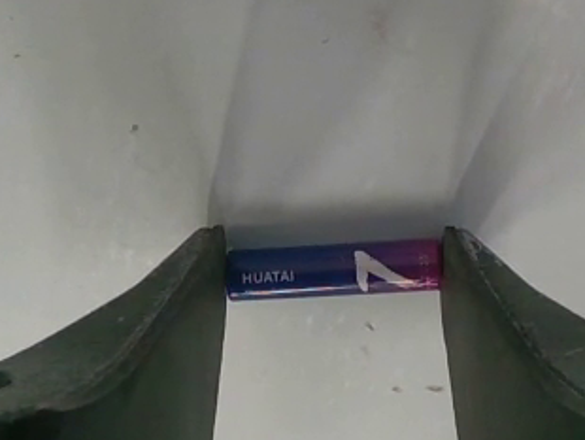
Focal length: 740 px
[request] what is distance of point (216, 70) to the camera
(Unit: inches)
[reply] Close to 5.2 inches.
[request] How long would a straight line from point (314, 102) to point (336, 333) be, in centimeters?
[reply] 5.7 centimeters or so.
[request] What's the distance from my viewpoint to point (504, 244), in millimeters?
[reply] Roughly 149 millimeters.
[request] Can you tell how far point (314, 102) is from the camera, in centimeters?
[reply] It's roughly 13.4 centimeters from the lens.
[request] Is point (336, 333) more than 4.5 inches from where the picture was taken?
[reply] yes
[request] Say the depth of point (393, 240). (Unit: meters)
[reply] Point (393, 240) sits about 0.150 meters away.
